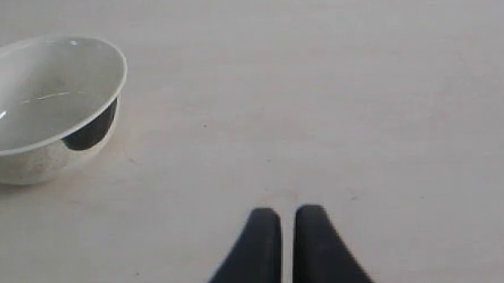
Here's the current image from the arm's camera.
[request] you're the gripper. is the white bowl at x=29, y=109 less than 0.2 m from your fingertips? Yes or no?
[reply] No.
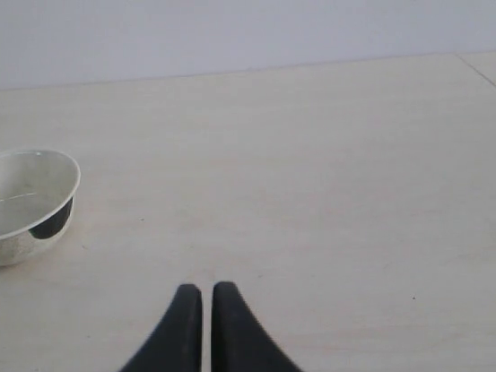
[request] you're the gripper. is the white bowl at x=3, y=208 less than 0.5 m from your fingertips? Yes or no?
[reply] Yes.
